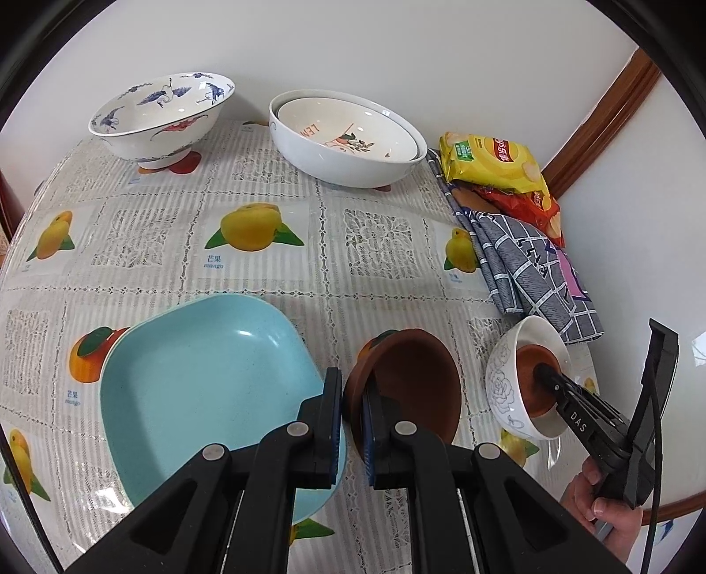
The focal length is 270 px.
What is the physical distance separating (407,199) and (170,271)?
0.942 feet

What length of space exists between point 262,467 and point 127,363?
0.479 feet

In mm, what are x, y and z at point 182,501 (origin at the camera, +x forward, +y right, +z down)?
(47, -43, 51)

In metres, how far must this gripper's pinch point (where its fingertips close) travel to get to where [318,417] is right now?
0.045

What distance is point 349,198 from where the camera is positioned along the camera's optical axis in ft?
0.947

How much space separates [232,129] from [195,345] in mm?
317

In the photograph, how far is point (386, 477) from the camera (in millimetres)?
66

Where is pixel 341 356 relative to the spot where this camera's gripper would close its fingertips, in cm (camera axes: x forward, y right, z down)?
(7.9, -0.5, 0.3)

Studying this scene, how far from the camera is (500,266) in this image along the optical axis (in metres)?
0.287

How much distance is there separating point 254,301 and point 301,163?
0.169m

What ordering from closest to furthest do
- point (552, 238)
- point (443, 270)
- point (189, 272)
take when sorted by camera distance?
point (189, 272) < point (443, 270) < point (552, 238)

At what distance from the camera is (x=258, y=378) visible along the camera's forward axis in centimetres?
16.8

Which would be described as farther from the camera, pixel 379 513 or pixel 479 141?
pixel 479 141

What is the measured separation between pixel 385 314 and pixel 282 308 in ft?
0.296

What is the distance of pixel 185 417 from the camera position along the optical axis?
0.475 ft

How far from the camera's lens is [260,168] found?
27.5 cm

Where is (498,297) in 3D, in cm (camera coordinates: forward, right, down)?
(28.9, 18.0, -1.1)

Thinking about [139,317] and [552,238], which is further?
[552,238]

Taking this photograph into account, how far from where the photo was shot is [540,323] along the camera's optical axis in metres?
0.229

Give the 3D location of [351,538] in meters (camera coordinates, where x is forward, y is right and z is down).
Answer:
(0.146, 0.003, 0.170)

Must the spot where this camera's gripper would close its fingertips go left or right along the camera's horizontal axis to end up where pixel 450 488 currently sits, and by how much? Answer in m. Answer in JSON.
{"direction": "right", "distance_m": 0.025}

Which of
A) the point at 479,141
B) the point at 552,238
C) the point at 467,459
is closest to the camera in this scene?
the point at 467,459

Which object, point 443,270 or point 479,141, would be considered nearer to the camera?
point 443,270

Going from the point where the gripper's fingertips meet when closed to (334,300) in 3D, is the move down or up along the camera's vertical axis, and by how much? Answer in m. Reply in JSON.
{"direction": "up", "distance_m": 0.041}

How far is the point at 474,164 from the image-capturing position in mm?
332

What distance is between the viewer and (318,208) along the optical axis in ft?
0.865

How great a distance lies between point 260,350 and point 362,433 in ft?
0.337
